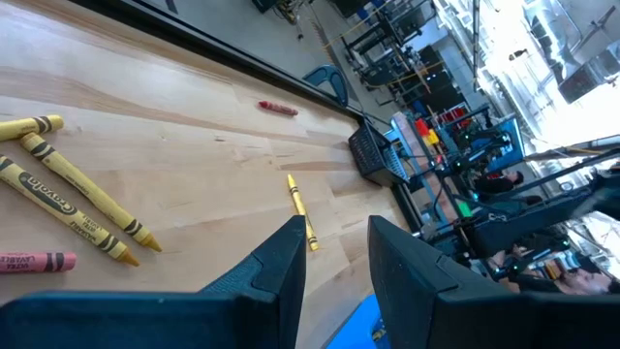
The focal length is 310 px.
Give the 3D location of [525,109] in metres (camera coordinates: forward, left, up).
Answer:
(4.051, -2.784, 0.891)

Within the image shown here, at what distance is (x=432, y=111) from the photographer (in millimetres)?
4574

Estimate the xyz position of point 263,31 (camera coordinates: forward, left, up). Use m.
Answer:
(3.305, 0.508, 1.543)

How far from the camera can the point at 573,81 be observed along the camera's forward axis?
11.767 feet

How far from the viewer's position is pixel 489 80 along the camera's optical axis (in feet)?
13.730

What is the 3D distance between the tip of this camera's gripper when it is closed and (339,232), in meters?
0.323

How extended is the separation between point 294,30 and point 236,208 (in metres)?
4.353

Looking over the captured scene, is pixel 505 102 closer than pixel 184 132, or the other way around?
pixel 184 132

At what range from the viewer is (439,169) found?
185.3 centimetres

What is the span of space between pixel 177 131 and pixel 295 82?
0.280 meters

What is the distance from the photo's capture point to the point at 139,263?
0.187 m

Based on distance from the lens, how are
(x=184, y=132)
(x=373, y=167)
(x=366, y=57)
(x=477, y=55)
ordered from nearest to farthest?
(x=184, y=132) → (x=373, y=167) → (x=477, y=55) → (x=366, y=57)

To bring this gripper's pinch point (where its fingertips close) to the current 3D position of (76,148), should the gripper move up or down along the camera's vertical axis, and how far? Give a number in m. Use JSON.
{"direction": "up", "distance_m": 0.036}

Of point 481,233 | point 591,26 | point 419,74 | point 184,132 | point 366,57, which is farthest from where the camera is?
point 366,57

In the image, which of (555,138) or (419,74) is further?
(419,74)

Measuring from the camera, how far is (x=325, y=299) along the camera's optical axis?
0.327 meters

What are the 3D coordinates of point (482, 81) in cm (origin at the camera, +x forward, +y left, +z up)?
(423.1, -232.3, 129.7)

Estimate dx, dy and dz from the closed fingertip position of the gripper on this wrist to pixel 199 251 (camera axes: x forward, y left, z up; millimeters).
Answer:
(117, 92, -34)

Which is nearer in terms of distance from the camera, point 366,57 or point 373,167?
point 373,167

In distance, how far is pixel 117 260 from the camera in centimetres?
17.7

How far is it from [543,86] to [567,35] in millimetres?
617

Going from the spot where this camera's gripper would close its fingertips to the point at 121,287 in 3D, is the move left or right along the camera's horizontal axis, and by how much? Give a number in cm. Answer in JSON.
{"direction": "left", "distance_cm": 11.6}

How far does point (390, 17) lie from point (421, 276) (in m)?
5.365

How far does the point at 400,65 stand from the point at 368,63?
565 millimetres

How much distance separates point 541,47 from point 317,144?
4659mm

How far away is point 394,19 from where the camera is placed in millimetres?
4682

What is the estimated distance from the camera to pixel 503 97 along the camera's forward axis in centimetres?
414.7
